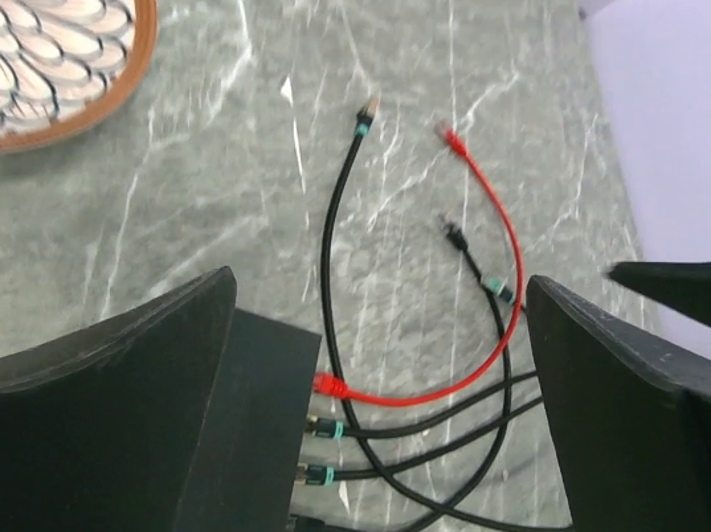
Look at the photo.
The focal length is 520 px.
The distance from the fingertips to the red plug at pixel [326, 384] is 0.225 m.
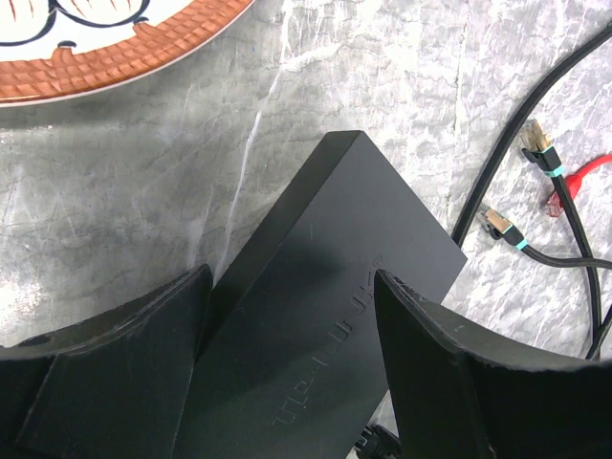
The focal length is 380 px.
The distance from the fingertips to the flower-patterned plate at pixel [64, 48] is 0.101 m.
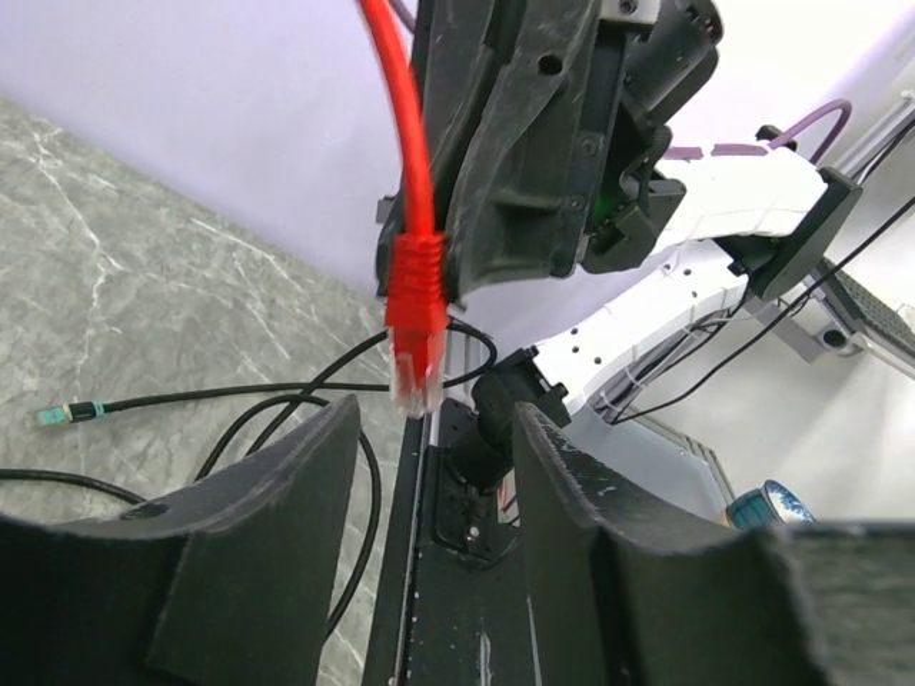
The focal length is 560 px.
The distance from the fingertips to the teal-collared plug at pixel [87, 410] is 0.351 m.
